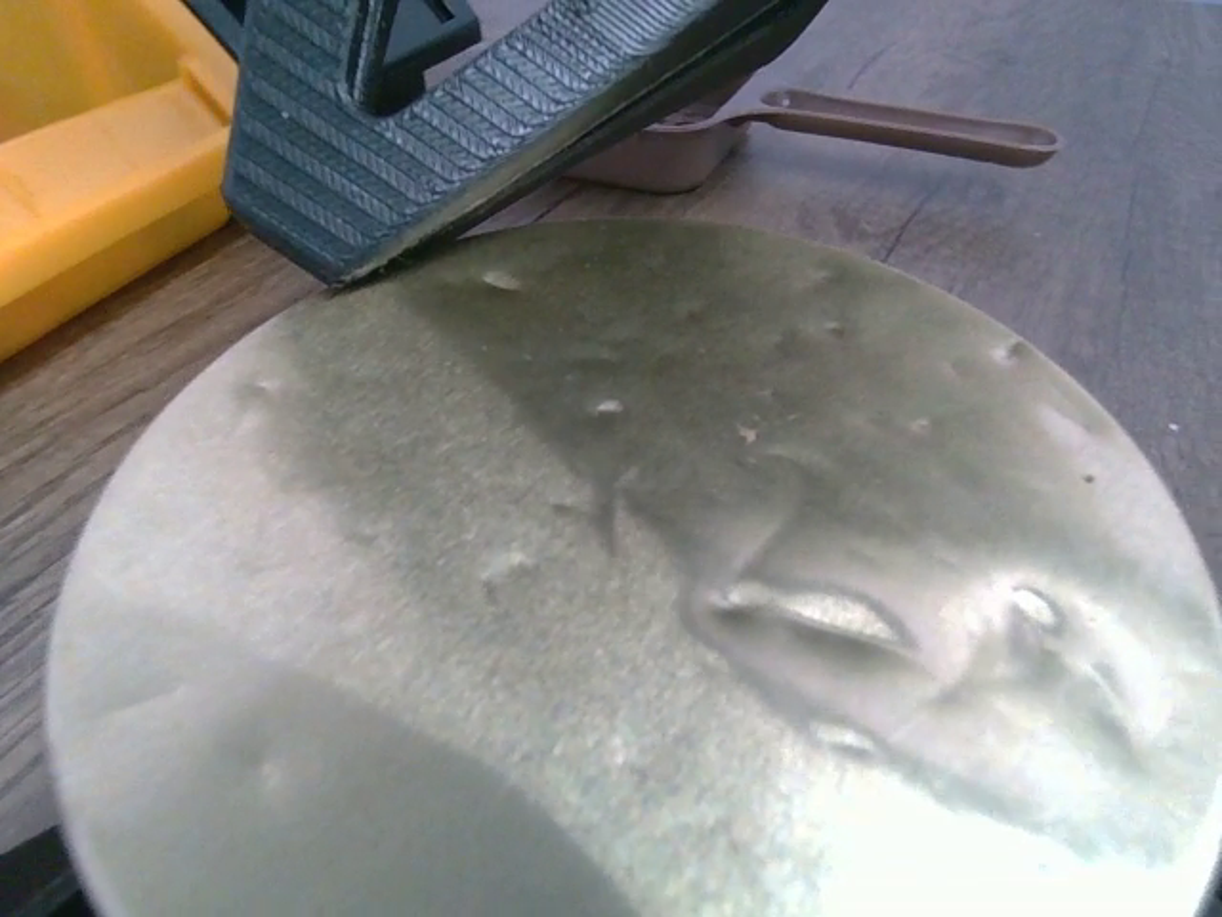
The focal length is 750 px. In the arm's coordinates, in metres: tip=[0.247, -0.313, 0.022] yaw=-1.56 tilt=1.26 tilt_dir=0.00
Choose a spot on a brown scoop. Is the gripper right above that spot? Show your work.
Brown scoop: at (676, 153)
Going straight down, the gripper lands at: (623, 737)
Offset right in the image ≈ 0.018 m
Offset up in the image ≈ 0.193 m
Image right, in the arm's axes = (cos(yaw), sin(yaw)) = (cos(-1.56), sin(-1.56)) = (0.011, -1.000)
Image up, in the arm's axes = (-sin(yaw), cos(yaw)) = (1.000, 0.011)
Move = offset right × image right + offset up × image up = 0.018 × (0.011, -1.000) + 0.193 × (1.000, 0.011) = (0.193, -0.016) m
Goal = tip + move = (0.247, -0.313) + (0.193, -0.016) = (0.440, -0.329) m
Distance to move = √(0.193² + (-0.016)²) = 0.194 m
Lined up (within 0.02 m)? 0.194 ≥ 0.02, so no
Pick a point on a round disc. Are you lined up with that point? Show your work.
Round disc: at (587, 568)
Going straight down, the gripper lands at: (623, 737)
Offset right in the image ≈ -0.003 m
Offset up in the image ≈ -0.015 m, ignoring height (the point only appears above the landing spot because of the viewpoint)
Image right, in the arm's axes = (cos(yaw), sin(yaw)) = (cos(-1.56), sin(-1.56)) = (0.011, -1.000)
Image up, in the arm's axes = (-sin(yaw), cos(yaw)) = (1.000, 0.011)
Move = offset right × image right + offset up × image up = -0.003 × (0.011, -1.000) + (-0.015) × (1.000, 0.011) = (-0.015, 0.003) m
Goal = tip + move = (0.247, -0.313) + (-0.015, 0.003) = (0.232, -0.310) m
Distance to move = √((-0.015)² + 0.003²) = 0.015 m
Lined up (within 0.02 m)? 0.015 < 0.02, so yes
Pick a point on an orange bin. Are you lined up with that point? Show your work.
Orange bin: at (86, 195)
Going straight down, the gripper lands at: (623, 737)
Offset right in the image ≈ -0.123 m
Offset up in the image ≈ 0.121 m
Image right, in the arm's axes = (cos(yaw), sin(yaw)) = (cos(-1.56), sin(-1.56)) = (0.011, -1.000)
Image up, in the arm's axes = (-sin(yaw), cos(yaw)) = (1.000, 0.011)
Move = offset right × image right + offset up × image up = -0.123 × (0.011, -1.000) + 0.121 × (1.000, 0.011) = (0.120, 0.124) m
Goal = tip + move = (0.247, -0.313) + (0.120, 0.124) = (0.367, -0.189) m
Distance to move = √(0.120² + 0.124²) = 0.173 m
Lined up (within 0.02 m)? 0.173 ≥ 0.02, so no
